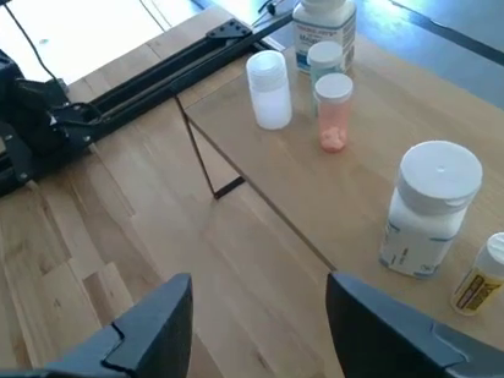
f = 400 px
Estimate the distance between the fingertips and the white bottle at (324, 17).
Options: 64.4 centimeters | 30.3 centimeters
30.3 centimeters

